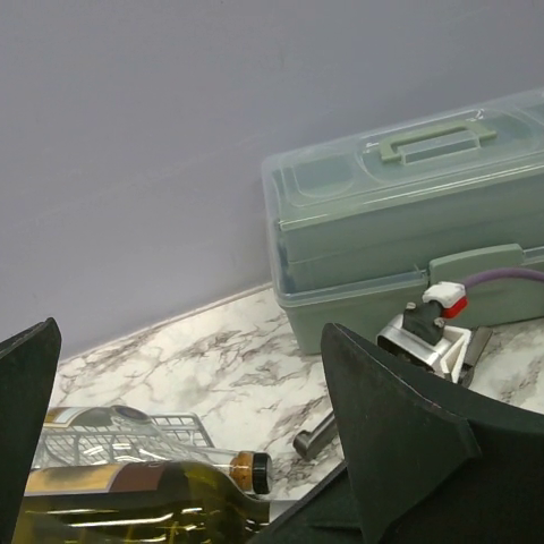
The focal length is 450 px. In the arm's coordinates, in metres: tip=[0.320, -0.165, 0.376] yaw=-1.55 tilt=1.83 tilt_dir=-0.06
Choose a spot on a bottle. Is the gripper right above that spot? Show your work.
Bottle: pixel (169, 501)
Going straight down, the gripper lands: below the picture
Offset right in the picture ≈ -0.045 m
Offset up in the picture ≈ 0.007 m
Picture right, in the arm's axes = (cos(yaw), sin(yaw)) = (cos(-1.55), sin(-1.55)) = (0.021, -1.000)
Picture up, in the arm's axes = (-sin(yaw), cos(yaw)) = (1.000, 0.021)
Move = offset right · picture right + offset up · picture up = -0.045 · (0.021, -1.000) + 0.007 · (1.000, 0.021) = (0.006, 0.045) m
Target = tip + move = (0.320, -0.165) + (0.006, 0.045) = (0.326, -0.120) m
Length of the move = √(0.006² + 0.045²) = 0.045 m
Lined up (within 0.02 m)? 0.045 ≥ 0.02, so no
